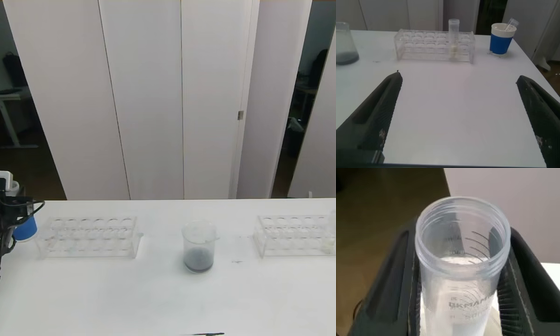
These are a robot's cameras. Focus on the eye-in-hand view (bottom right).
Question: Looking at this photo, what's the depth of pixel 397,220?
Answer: 1.99 metres

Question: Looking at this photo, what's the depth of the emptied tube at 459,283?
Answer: 0.10 metres

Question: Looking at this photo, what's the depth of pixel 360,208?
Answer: 2.27 metres

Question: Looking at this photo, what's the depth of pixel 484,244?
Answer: 0.12 metres

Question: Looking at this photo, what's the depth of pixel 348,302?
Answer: 1.49 metres

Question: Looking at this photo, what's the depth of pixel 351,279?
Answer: 1.63 metres

